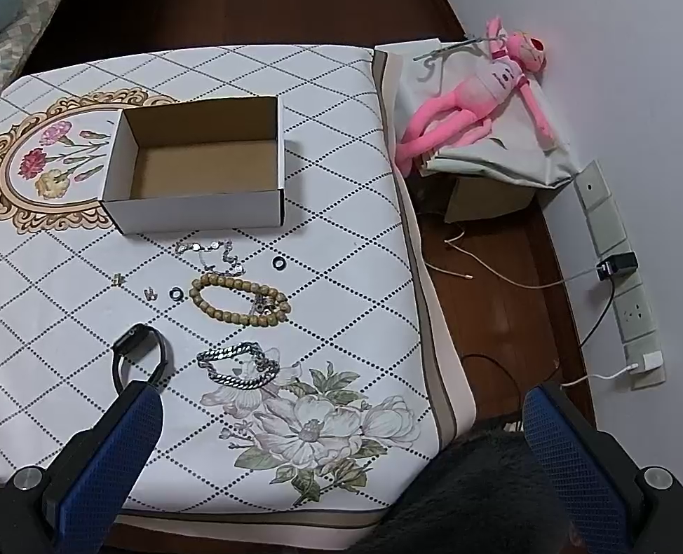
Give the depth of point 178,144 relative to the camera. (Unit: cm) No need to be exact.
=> 46 centimeters
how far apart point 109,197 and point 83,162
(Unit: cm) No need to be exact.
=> 13 centimeters
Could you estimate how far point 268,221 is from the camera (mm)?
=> 427 millimeters
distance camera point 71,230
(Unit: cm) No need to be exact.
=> 41 centimeters
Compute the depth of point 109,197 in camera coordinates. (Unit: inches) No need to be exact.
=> 14 inches
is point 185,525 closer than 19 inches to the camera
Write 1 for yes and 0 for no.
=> 1
